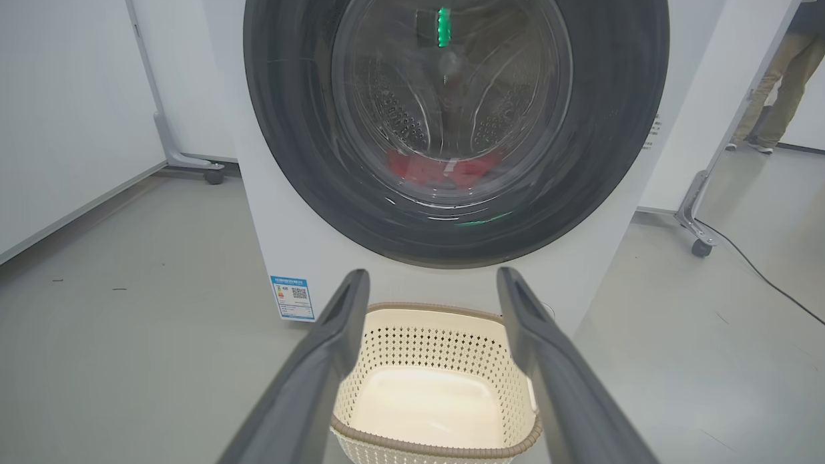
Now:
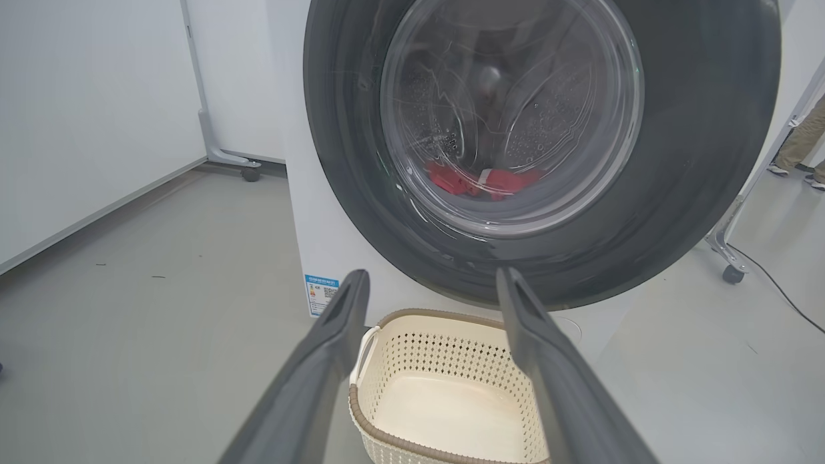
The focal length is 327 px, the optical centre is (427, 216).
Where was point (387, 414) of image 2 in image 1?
[364, 411]
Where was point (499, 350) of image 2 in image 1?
[474, 337]
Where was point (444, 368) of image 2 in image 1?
[421, 360]
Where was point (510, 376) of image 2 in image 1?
[487, 362]
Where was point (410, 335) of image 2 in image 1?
[383, 330]
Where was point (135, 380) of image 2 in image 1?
[99, 398]
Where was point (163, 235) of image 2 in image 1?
[123, 245]
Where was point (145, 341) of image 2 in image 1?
[108, 356]
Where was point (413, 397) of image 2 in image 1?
[391, 392]
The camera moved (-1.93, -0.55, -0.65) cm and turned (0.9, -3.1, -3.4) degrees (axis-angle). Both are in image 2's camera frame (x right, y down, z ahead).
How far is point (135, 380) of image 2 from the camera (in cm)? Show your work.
Same point in image 1: (99, 398)
Lens distortion: too large to triangulate
Depth by eye ≈ 39.8 cm
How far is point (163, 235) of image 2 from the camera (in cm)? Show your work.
Same point in image 1: (123, 245)
Lens distortion: too large to triangulate
Depth by eye ≈ 60.3 cm
